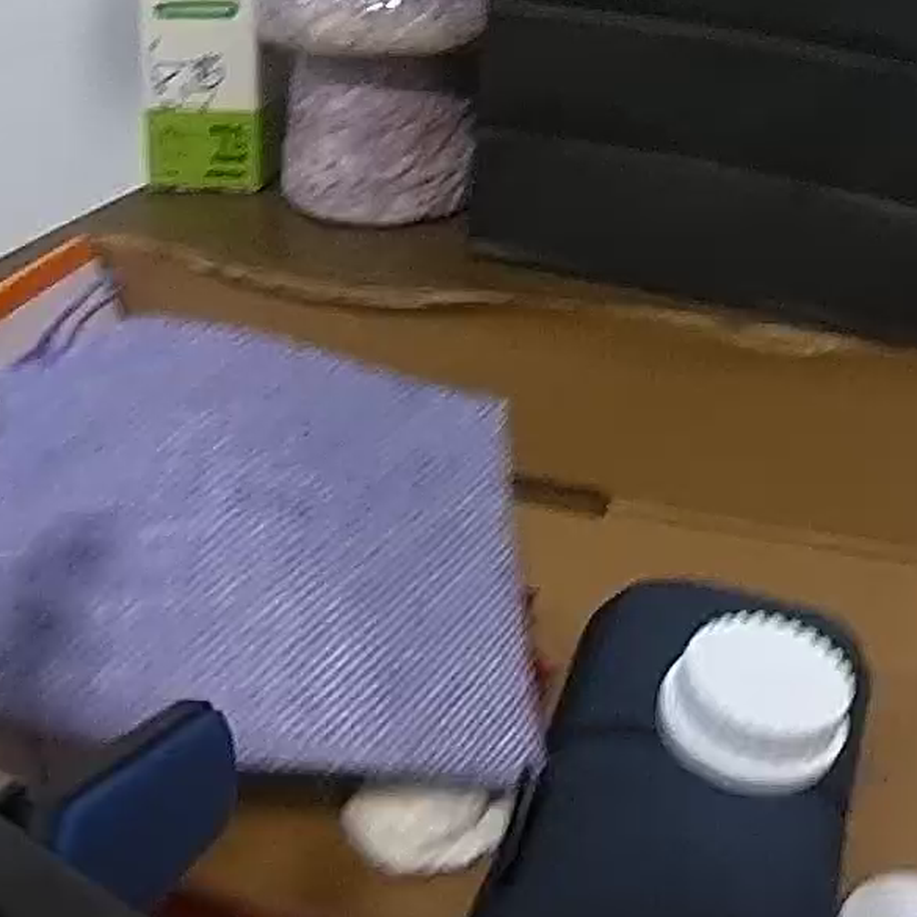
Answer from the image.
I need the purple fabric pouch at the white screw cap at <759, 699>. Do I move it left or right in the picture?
right
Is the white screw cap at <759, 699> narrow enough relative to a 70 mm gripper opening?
yes
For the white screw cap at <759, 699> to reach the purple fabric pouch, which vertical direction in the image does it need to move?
up
